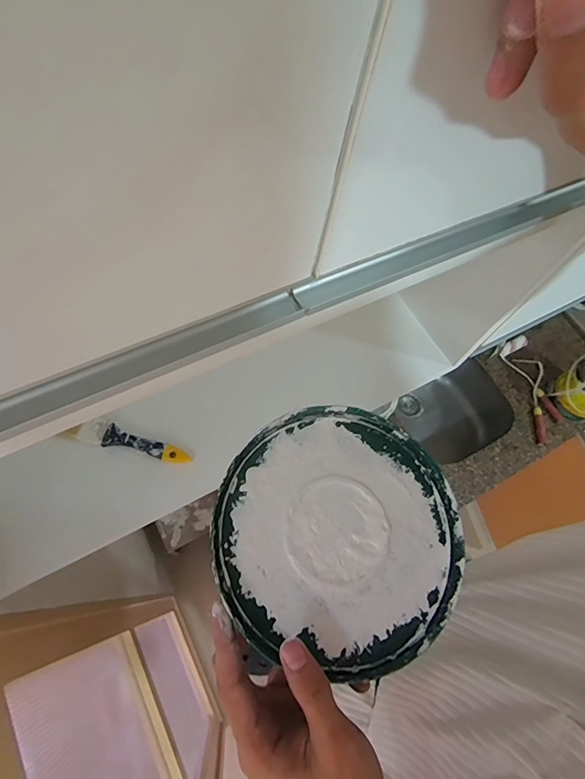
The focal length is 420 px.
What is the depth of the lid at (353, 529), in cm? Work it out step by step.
Edges: (337, 406), (337, 683)
True size ≈ 19.1 cm
Size in the image = 683 - 406 = 277 px
Distance from the camera = focal length × true size / size in the image = 420 × 19.1 / 277 = 29.0 cm
